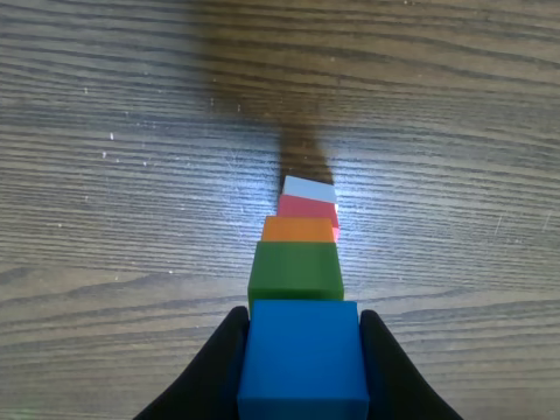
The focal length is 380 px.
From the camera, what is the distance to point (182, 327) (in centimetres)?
24.0

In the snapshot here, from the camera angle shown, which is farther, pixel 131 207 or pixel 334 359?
pixel 131 207

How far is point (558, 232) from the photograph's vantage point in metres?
0.203

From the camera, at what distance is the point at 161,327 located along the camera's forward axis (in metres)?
0.240

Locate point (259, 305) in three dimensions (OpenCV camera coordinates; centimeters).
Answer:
(-0.5, 2.3, 9.2)

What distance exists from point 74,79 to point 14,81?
2.8 cm

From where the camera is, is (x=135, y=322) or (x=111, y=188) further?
(x=135, y=322)

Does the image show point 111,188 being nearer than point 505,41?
No

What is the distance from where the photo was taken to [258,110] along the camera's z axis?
186 mm

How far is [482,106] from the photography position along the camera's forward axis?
179 mm

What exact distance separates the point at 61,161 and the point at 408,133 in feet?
0.579

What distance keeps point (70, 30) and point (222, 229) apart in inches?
4.57

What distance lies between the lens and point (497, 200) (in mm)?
197

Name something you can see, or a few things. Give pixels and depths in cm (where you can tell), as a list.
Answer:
- glossy blue cube (303, 364): 7.7 cm
- green cube (295, 271): 10.8 cm
- orange cube (300, 229)
- pale white cube (309, 188): 18.9 cm

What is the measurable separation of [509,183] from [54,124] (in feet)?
0.763

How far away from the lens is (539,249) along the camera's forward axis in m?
0.207

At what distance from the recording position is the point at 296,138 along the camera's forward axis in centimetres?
19.0

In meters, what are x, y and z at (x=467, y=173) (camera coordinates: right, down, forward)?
(0.097, -0.019, 0.192)
